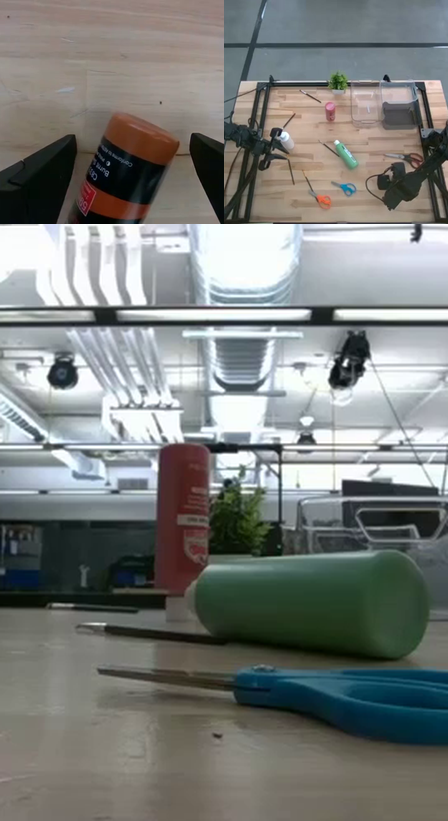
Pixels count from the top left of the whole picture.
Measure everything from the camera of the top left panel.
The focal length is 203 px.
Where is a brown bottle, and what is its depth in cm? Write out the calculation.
Position in the image: (129, 168)
Endpoints: (90, 165), (155, 193)
Size in the image = √((155 - 90)² + (193 - 165)²) = 71 px
Real size ≈ 3.3 cm
Depth = focal length · real size / size in the image = 203 · 3.3 / 71 = 9.4 cm
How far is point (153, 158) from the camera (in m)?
0.087
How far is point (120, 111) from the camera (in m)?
0.114
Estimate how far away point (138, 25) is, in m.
0.108
